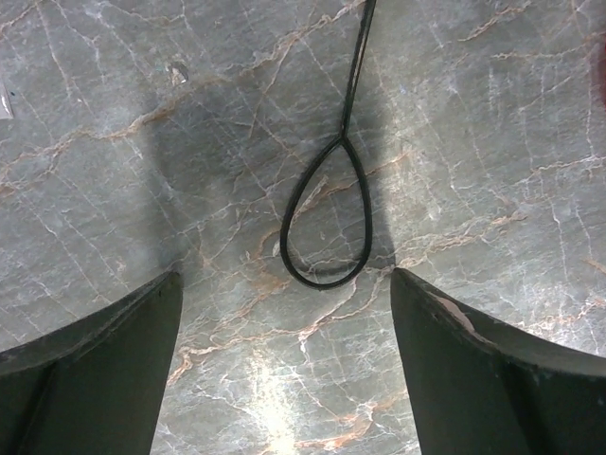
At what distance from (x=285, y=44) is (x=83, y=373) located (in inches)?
3.94

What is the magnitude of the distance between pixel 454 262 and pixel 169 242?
10.5 centimetres

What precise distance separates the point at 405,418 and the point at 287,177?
0.413ft

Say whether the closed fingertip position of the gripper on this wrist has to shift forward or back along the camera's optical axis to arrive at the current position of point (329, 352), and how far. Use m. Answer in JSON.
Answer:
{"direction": "forward", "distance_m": 0.019}

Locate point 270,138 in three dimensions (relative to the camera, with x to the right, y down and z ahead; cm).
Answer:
(-1.1, -2.8, 13.2)

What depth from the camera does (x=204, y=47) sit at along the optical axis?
12.0 cm

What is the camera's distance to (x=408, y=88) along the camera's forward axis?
5.04 inches

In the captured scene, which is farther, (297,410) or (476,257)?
(297,410)

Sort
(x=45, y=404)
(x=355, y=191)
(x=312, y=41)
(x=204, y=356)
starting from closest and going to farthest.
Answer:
(x=45, y=404) → (x=312, y=41) → (x=355, y=191) → (x=204, y=356)

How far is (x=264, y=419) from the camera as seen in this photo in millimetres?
182

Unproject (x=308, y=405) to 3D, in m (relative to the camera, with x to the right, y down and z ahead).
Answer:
(0.002, 0.078, 0.180)

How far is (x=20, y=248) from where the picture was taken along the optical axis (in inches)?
5.57

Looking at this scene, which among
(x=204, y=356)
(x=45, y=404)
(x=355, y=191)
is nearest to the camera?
(x=45, y=404)

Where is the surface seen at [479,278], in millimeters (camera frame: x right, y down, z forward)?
(67, 19, 158)

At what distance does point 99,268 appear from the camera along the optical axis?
147 millimetres

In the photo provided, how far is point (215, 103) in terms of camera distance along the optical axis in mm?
126

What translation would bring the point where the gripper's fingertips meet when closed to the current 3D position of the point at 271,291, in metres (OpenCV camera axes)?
(-0.005, 0.005, 0.006)

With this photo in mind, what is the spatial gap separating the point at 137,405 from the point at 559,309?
0.159 meters

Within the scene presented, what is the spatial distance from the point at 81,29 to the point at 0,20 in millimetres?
23

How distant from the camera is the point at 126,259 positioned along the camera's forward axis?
14.6 centimetres

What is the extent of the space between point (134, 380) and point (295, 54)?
0.101 metres

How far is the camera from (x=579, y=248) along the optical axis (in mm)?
156

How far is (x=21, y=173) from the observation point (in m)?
0.131

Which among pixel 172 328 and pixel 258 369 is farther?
pixel 258 369

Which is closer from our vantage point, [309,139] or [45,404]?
[45,404]

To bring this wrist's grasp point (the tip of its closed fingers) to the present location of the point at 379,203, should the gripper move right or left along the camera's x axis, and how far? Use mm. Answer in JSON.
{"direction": "right", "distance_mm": 33}

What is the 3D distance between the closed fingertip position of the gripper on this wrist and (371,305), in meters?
0.037
